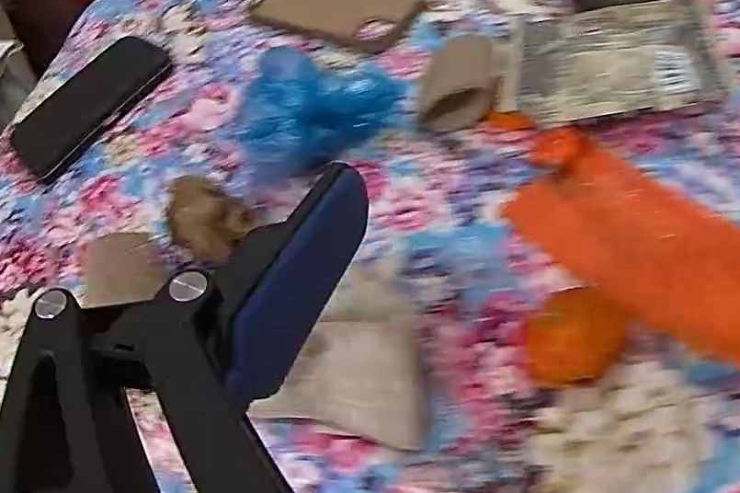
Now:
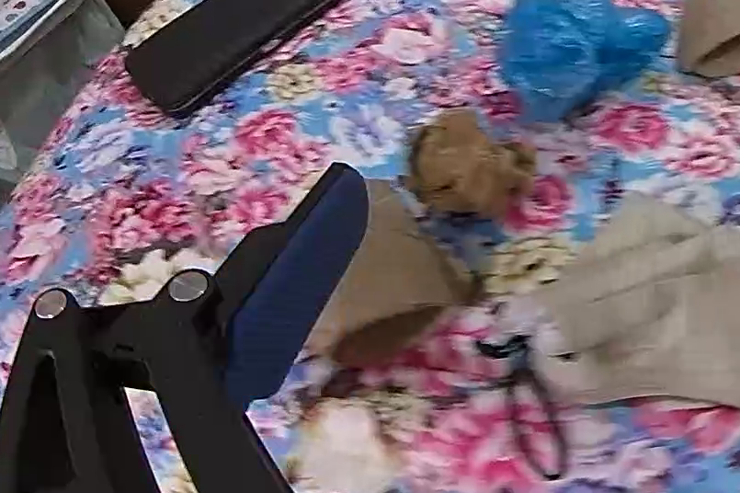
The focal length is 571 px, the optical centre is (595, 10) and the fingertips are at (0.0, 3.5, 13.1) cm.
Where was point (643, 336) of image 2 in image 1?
[303, 369]
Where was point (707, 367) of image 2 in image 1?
[347, 402]
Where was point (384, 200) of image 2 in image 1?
[136, 249]
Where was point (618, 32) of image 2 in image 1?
[336, 98]
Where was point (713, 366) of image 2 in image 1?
[352, 402]
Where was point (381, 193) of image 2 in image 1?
[135, 244]
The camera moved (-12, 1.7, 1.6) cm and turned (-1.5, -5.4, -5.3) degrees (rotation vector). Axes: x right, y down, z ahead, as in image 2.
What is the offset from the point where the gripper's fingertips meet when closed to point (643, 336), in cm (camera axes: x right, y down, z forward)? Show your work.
Match in image 1: (303, 369)
Lens distortion: too large to triangulate
Estimated depth ≈ 15.5 cm
Right of the camera ≈ 1.5 cm
Down from the camera ≈ 10.1 cm
From the fingertips = (right, down, depth) − fingertips = (1.5, 10.1, 15.5) − (0.0, 3.5, 13.1) = (1.5, 6.6, 2.4) cm
Between the fingers? no
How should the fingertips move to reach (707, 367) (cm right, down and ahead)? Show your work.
Match in image 1: (347, 402)
Lens distortion: too large to triangulate
Estimated depth ≈ 14.9 cm
Right of the camera ≈ 3.5 cm
Down from the camera ≈ 11.1 cm
From the fingertips = (right, down, depth) − fingertips = (3.5, 11.1, 14.9) − (0.0, 3.5, 13.1) = (3.5, 7.6, 1.8) cm
Between the fingers? no
